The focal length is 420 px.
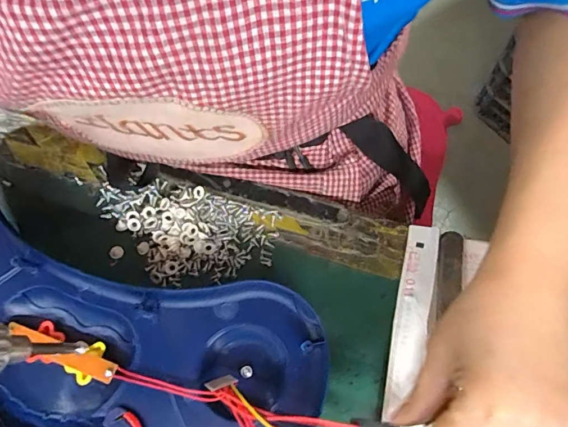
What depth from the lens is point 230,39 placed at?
0.172 meters

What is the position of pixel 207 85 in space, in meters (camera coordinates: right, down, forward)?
(-0.034, -0.057, 0.193)

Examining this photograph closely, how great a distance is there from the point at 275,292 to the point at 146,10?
0.174 metres

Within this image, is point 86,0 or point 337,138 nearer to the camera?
point 86,0

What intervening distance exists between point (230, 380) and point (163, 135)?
0.156 metres

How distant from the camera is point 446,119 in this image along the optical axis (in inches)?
22.19

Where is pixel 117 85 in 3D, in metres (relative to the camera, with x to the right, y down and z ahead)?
(-0.072, -0.056, 0.191)

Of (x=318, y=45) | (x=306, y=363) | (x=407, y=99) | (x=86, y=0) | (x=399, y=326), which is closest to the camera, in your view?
(x=86, y=0)

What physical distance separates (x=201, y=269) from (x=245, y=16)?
20.4 centimetres

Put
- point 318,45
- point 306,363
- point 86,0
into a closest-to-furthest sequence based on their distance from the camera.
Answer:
point 86,0 < point 318,45 < point 306,363

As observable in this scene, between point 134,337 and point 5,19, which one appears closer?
point 5,19

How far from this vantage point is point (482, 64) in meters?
1.055

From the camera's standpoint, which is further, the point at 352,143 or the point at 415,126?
the point at 415,126

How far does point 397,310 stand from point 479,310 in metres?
0.095

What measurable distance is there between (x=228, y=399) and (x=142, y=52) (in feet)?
0.628

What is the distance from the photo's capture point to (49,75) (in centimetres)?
19.1

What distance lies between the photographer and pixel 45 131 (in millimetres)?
376

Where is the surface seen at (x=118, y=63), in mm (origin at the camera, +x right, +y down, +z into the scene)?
(-68, -62, 181)

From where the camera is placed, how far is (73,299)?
0.957 feet

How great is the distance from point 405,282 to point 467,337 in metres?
0.098

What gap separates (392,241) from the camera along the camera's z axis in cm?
32.0

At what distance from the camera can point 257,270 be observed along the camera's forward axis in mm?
320

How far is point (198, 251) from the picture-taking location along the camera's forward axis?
32.3cm
